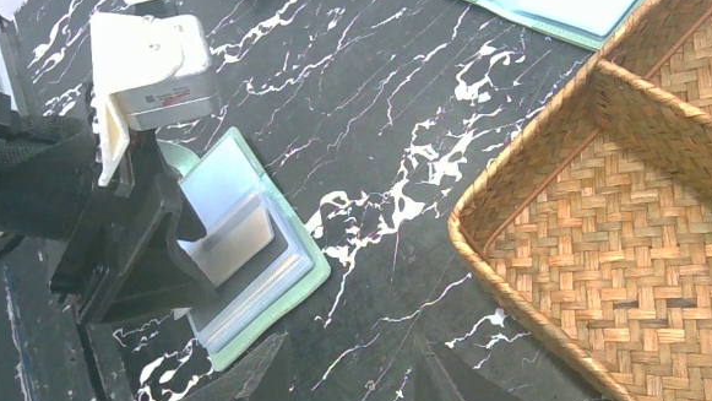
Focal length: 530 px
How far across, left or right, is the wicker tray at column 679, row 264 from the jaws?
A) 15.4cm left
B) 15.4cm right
B
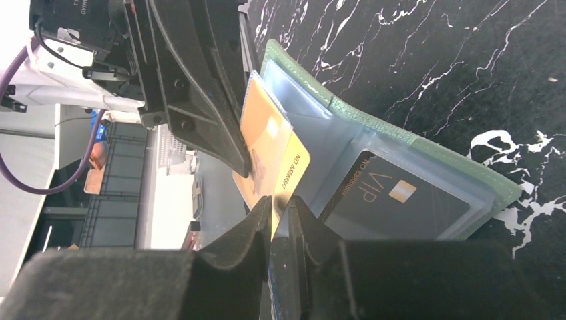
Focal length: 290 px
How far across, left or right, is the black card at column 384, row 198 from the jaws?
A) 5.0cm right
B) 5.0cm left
A
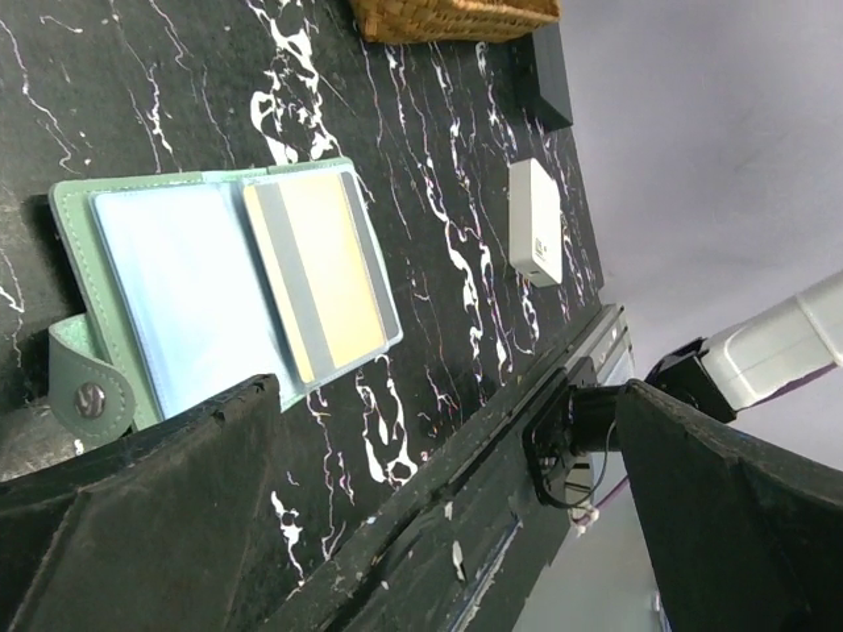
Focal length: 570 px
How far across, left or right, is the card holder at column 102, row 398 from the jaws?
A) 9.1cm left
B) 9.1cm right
A
